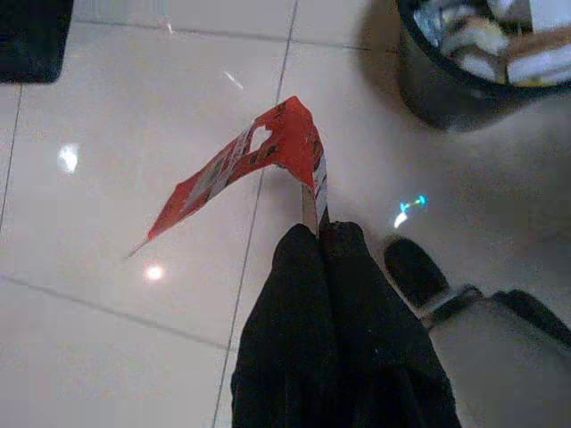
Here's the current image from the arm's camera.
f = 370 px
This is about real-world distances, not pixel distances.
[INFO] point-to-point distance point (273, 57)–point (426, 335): 64.7 cm
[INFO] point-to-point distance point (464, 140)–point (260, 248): 38.6 cm
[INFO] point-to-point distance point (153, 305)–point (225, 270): 16.2 cm
